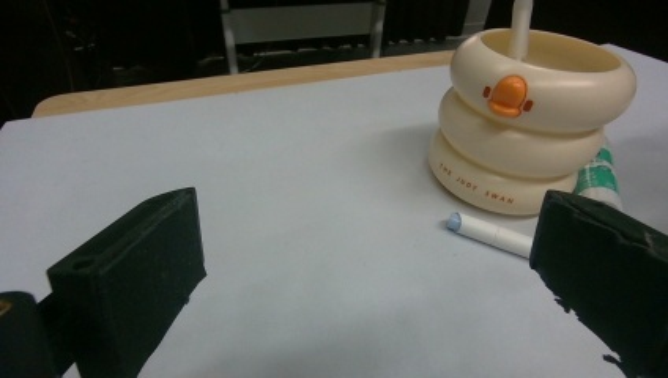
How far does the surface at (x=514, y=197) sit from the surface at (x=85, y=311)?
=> 223 millimetres
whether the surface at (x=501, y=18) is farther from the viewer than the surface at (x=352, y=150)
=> yes
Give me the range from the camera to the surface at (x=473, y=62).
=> 198 millimetres
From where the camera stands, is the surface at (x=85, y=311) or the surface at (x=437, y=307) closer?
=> the surface at (x=85, y=311)
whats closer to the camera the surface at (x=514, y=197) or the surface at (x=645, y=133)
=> the surface at (x=514, y=197)
